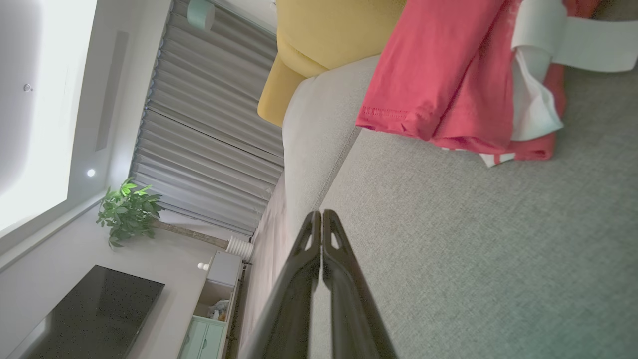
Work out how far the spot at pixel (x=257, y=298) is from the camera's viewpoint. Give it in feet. 7.3 ft
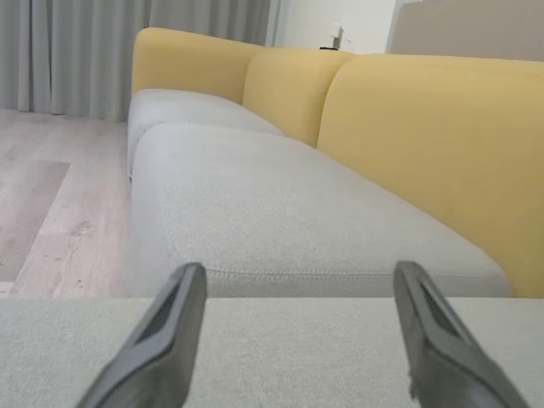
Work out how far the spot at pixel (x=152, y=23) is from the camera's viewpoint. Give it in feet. 11.2 ft
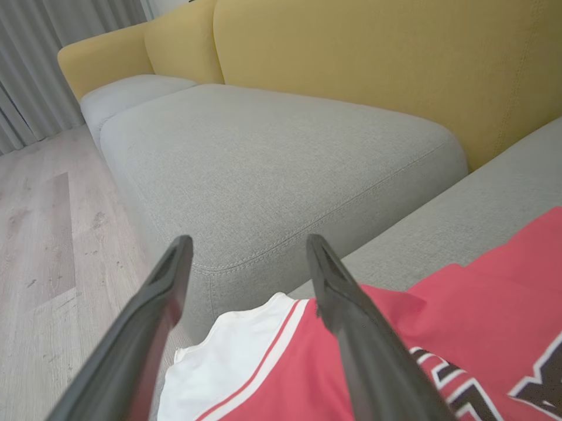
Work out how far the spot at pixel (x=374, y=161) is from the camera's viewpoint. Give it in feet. 1.5 ft
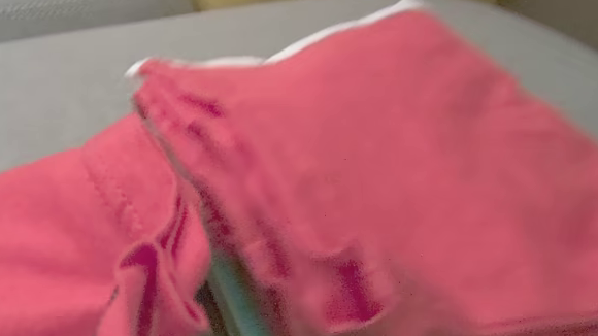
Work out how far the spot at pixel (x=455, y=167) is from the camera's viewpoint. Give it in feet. 0.5 ft
